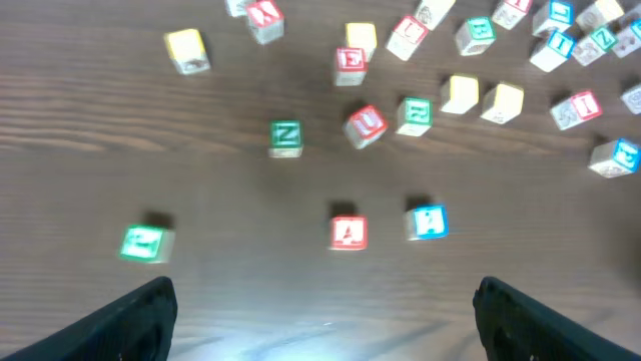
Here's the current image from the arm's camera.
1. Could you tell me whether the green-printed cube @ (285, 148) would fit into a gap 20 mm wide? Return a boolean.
False
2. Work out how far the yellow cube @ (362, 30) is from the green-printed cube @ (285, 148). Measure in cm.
15.8 cm.
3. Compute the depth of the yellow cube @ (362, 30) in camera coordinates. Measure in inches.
13.9 in.
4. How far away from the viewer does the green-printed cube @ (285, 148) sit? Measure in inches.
12.5 in.
